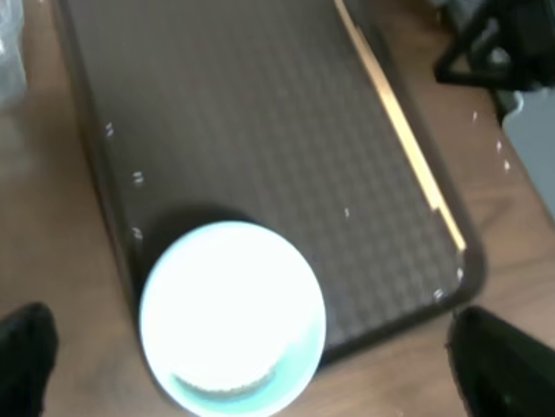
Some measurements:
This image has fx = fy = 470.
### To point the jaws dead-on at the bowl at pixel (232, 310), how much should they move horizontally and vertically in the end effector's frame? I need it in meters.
Left by 0.017 meters, down by 0.166 meters

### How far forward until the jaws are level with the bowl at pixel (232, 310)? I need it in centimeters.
18.1 centimeters

